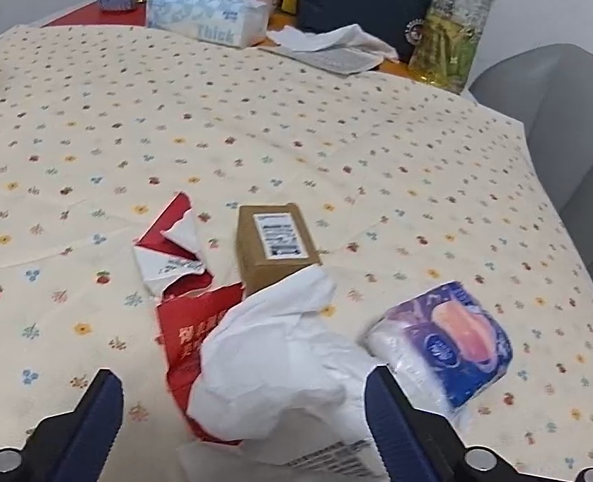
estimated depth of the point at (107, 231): 222 mm
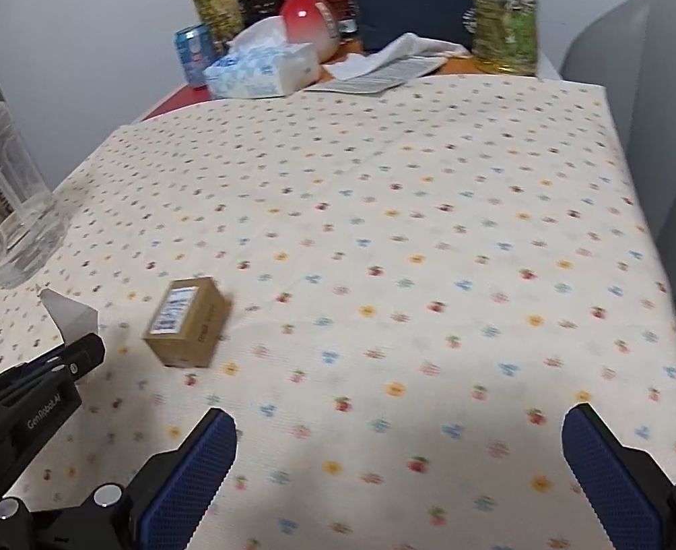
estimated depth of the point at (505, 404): 170 mm
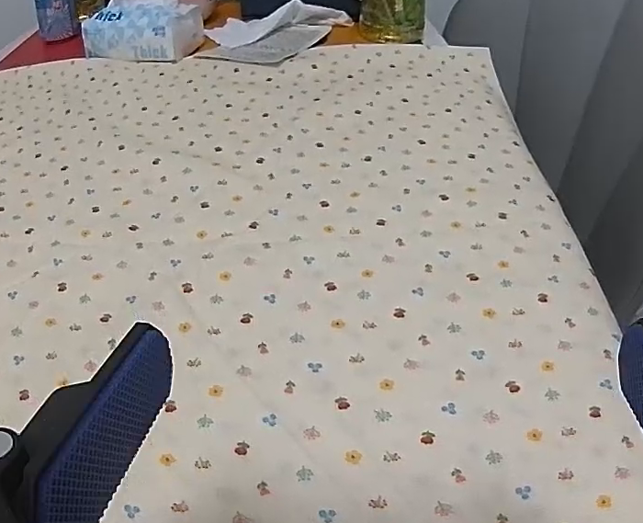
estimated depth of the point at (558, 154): 772 mm
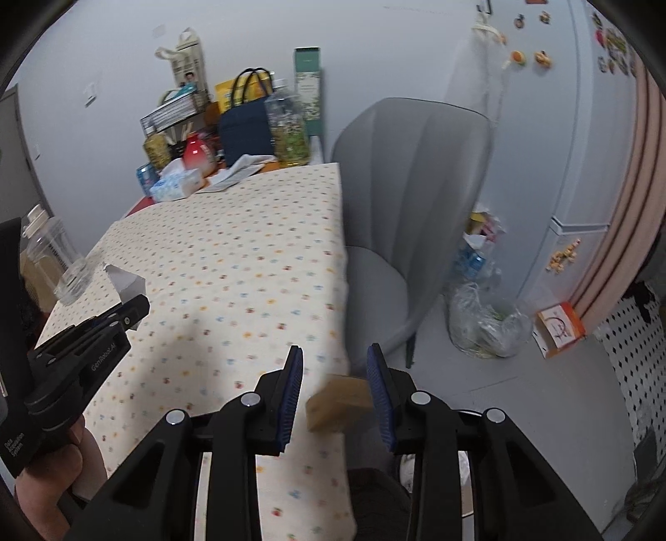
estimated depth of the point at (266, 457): 164 mm
